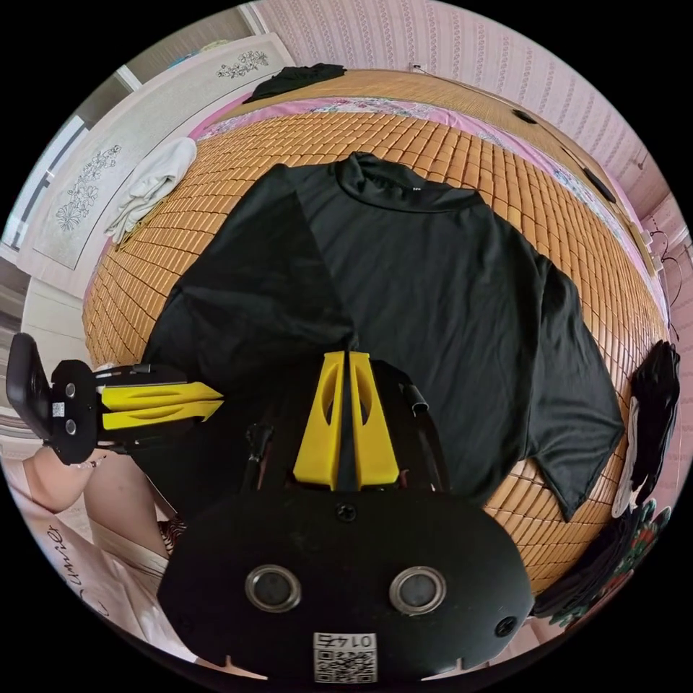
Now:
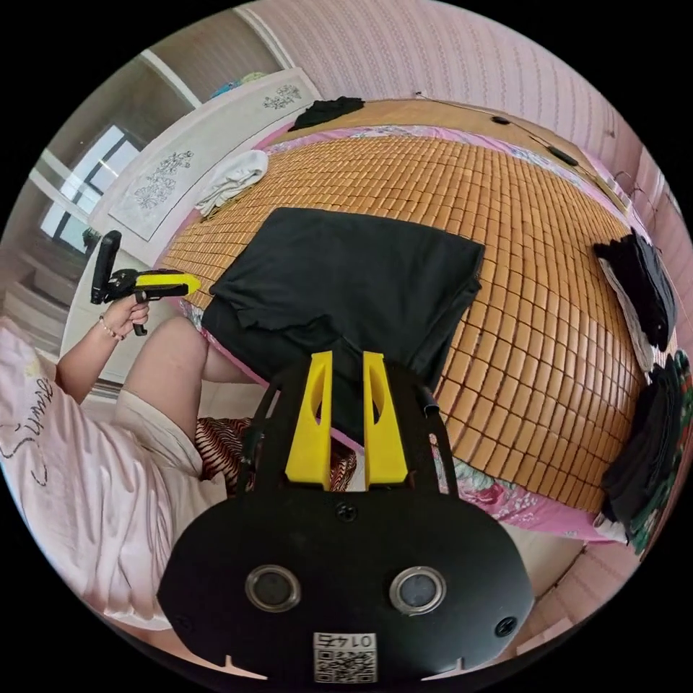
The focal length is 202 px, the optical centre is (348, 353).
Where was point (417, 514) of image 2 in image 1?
on the gripper
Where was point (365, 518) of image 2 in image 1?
on the gripper
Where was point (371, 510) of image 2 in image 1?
on the gripper
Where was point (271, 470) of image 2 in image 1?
on the gripper
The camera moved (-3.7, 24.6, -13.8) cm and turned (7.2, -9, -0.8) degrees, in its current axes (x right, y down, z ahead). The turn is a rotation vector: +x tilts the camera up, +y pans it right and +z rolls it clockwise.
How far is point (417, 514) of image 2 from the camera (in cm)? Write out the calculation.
Match in image 1: it moves with the camera, so can't triangulate
Estimated depth ≈ 4.2 cm
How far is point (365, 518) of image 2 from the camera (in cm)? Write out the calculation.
Match in image 1: it moves with the camera, so can't triangulate
Estimated depth ≈ 4.2 cm
